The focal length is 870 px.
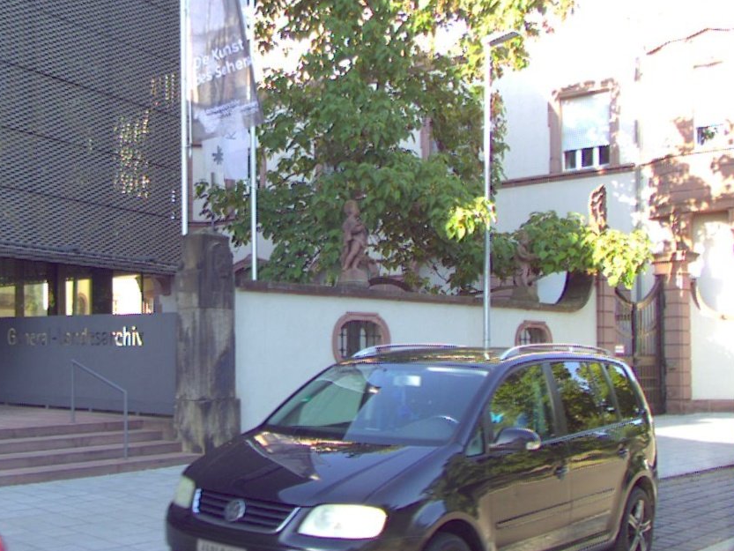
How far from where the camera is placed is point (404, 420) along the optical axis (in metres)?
5.72

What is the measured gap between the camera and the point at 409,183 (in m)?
15.7

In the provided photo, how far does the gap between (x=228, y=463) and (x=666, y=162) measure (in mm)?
23680

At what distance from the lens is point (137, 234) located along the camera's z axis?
17795 mm

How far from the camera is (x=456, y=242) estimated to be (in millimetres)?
18804

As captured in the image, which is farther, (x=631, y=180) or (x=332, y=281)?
(x=631, y=180)

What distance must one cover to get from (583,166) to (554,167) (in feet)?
2.62

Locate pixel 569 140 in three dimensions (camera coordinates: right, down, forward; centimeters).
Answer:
(579, -381, 2867)

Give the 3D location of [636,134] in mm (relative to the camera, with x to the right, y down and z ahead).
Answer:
(7344, -3766, 27609)

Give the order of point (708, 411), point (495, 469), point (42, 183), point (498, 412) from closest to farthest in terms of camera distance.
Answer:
point (495, 469), point (498, 412), point (42, 183), point (708, 411)

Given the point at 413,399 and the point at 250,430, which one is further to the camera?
the point at 413,399

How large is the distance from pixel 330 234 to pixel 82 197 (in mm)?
4872

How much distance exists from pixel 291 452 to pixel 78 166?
42.1ft

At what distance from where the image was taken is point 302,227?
56.3 feet

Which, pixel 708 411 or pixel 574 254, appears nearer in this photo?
pixel 574 254

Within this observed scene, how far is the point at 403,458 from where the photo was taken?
4.79 m

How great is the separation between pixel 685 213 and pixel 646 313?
3177 millimetres

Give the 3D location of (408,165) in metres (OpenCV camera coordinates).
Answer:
(0.64, -1.86, 16.24)

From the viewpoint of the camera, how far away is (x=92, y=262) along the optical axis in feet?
54.5

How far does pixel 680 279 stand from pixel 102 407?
16458 millimetres

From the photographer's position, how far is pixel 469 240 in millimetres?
18923

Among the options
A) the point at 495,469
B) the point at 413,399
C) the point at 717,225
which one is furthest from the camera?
the point at 717,225

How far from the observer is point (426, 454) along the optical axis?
4970 mm
